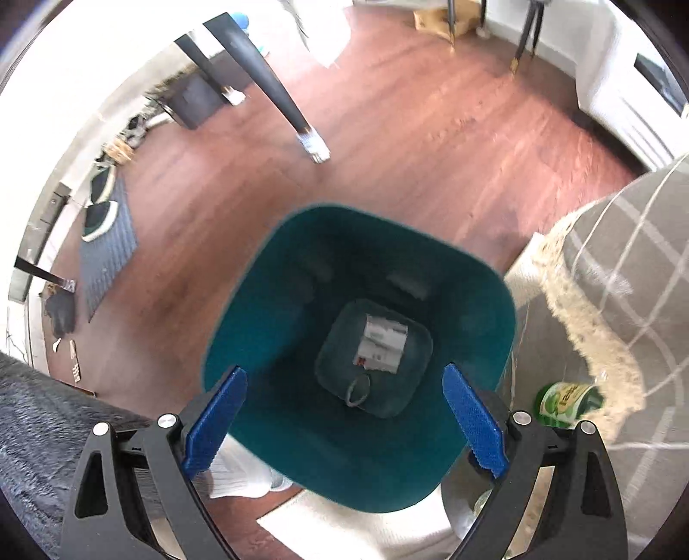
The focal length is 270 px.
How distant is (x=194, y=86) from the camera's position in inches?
23.22

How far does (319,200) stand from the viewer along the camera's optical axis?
56.0 cm

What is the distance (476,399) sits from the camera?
0.08 m

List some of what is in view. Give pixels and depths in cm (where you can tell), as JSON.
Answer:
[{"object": "green-labelled bottle", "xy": [564, 405]}, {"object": "deep teal plastic waste bin", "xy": [482, 301], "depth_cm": 21.7}]

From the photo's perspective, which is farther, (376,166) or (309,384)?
(376,166)

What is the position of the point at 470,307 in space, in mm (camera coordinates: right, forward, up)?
(129, 247, -18)

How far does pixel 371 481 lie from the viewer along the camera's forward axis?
0.19m

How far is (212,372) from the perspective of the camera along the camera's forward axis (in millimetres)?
213

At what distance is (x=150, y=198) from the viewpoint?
27.43 inches

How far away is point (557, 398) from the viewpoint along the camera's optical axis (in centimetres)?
22.1

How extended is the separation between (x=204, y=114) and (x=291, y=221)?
0.90m

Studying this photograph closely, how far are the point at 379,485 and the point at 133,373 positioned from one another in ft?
2.35

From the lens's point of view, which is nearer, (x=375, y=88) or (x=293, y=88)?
(x=375, y=88)

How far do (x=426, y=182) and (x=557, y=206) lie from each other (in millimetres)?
344

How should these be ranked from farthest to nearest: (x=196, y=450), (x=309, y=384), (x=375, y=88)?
(x=375, y=88) → (x=309, y=384) → (x=196, y=450)

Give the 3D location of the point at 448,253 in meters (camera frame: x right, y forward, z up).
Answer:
(0.085, 0.201, 0.030)

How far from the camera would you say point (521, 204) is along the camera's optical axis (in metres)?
0.48

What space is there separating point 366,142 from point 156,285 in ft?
2.20
